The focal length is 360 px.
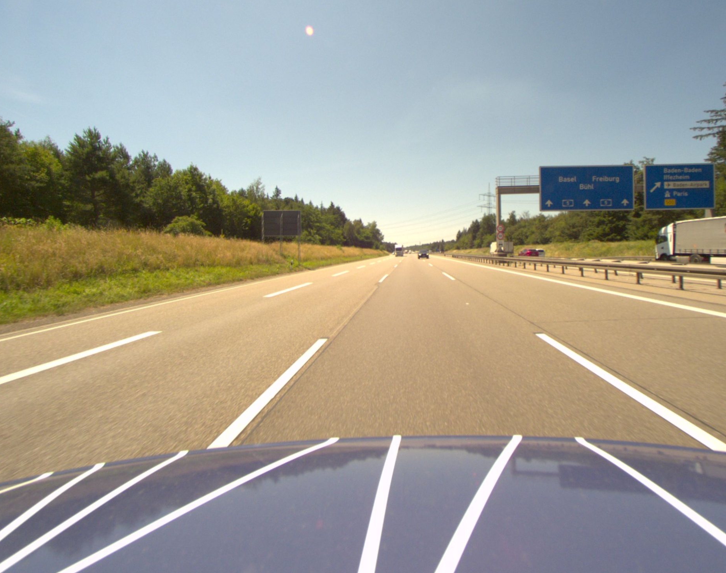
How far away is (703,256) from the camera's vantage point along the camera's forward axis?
26571mm

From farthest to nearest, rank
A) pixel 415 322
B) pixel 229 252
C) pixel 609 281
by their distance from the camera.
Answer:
pixel 229 252, pixel 609 281, pixel 415 322

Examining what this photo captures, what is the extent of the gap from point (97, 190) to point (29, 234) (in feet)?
84.6

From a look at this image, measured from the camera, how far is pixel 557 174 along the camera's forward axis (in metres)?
32.7

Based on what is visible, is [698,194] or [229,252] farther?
[698,194]

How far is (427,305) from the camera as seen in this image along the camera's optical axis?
10482mm

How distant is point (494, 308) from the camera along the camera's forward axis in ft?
30.7

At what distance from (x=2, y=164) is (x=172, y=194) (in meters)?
15.1

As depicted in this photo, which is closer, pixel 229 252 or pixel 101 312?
pixel 101 312

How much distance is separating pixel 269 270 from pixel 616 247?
52.6m

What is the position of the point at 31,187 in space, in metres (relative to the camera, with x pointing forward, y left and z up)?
(31.27, 26.58, 8.20)

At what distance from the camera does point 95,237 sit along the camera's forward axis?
55.4 feet

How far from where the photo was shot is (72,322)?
36.2ft

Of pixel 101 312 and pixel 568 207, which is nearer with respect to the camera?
pixel 101 312

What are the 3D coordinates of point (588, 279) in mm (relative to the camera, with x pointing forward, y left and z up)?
(15253, -10353, 295)

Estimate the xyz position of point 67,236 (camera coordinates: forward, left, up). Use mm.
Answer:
(15801, 11962, 2151)

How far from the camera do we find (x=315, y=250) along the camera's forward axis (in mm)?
52328

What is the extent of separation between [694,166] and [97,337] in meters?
46.2

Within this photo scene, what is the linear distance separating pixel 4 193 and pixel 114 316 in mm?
29898

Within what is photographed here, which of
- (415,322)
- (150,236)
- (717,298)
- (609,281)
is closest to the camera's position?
(415,322)

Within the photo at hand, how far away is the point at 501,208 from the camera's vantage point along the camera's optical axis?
3403 cm

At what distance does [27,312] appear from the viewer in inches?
439

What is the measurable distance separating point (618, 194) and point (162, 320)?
38951mm
